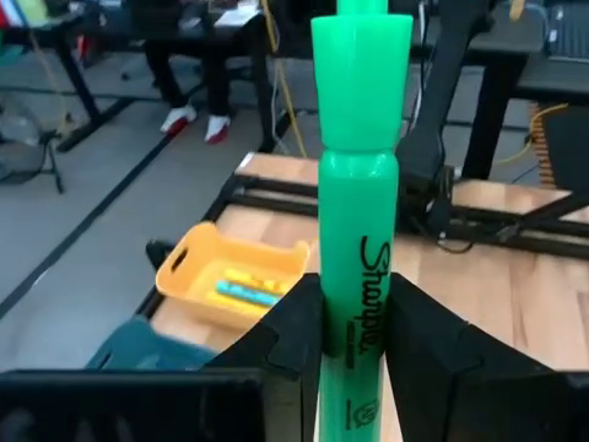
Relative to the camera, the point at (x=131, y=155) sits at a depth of 8.4 feet.
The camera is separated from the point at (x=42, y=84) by 11.0 feet.
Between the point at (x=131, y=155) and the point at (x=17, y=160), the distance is 2.0 feet.
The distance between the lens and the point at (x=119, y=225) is 6.8 feet.
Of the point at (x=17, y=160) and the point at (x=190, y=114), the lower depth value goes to the point at (x=17, y=160).
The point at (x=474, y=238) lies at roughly 2.1 feet from the camera.
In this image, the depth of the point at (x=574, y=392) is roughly 0.1 feet.
